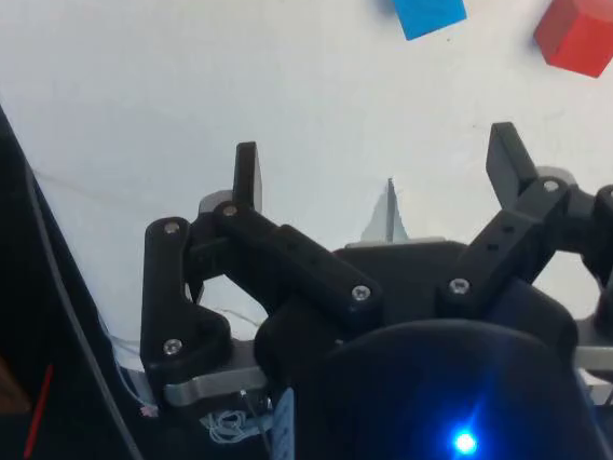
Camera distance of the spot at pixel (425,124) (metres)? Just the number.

0.652

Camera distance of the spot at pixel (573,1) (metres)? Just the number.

0.525

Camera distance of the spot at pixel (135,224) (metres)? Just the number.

0.752

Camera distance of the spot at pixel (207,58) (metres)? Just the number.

0.595

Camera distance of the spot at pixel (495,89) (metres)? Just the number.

0.623

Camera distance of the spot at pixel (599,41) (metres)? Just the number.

0.533

